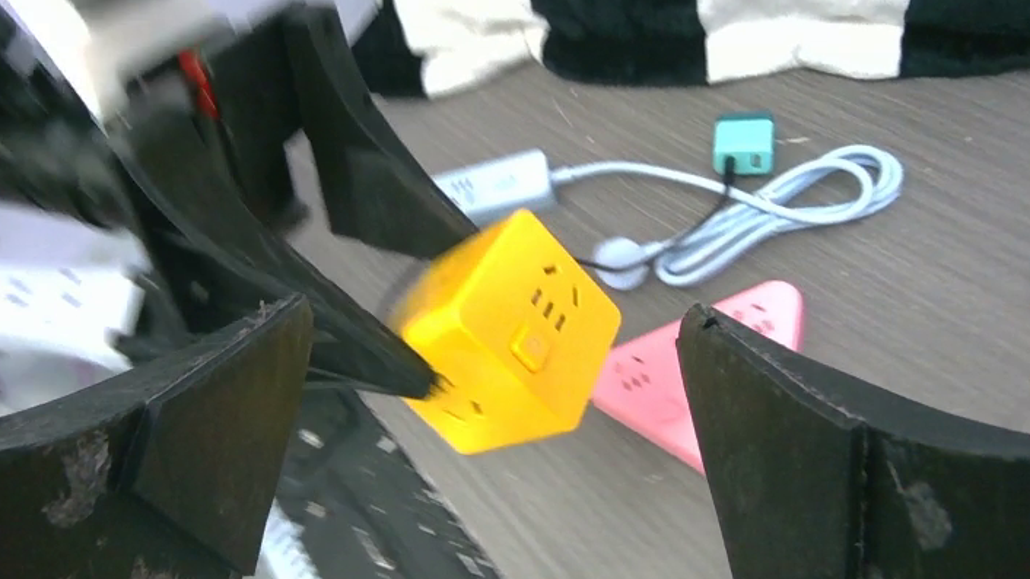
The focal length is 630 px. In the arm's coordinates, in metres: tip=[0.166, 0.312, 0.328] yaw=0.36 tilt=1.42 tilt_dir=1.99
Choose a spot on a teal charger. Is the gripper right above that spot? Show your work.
Teal charger: pixel (746, 127)
Spot straight below the gripper: (576, 402)
Error right in the image: about 0.091 m
Error up in the image: about 0.248 m
Image right, in the arm's axes = (cos(yaw), sin(yaw)) = (cos(0.36), sin(0.36)) = (0.936, 0.352)
Image up, in the arm's axes = (-sin(yaw), cos(yaw)) = (-0.352, 0.936)
Move = error right * image right + error up * image up = 0.091 * (0.936, 0.352) + 0.248 * (-0.352, 0.936) = (-0.002, 0.264) m
Target = tip + move = (0.166, 0.312) + (-0.002, 0.264) = (0.164, 0.576) m
Length of the move = sqrt((-0.002)^2 + 0.264^2) = 0.264 m
Lined up (within 0.02 m)? 0.264 >= 0.02, so no
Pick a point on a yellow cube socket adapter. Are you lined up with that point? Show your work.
Yellow cube socket adapter: pixel (505, 317)
Spot straight below the gripper: (576, 402)
Error right in the image: about -0.015 m
Error up in the image: about 0.023 m
Image right, in the arm's axes = (cos(yaw), sin(yaw)) = (cos(0.36), sin(0.36)) = (0.936, 0.352)
Image up, in the arm's axes = (-sin(yaw), cos(yaw)) = (-0.352, 0.936)
Move = error right * image right + error up * image up = -0.015 * (0.936, 0.352) + 0.023 * (-0.352, 0.936) = (-0.022, 0.016) m
Target = tip + move = (0.166, 0.312) + (-0.022, 0.016) = (0.144, 0.328) m
Length of the move = sqrt((-0.022)^2 + 0.016^2) = 0.027 m
Lined up (within 0.02 m)? 0.027 >= 0.02, so no
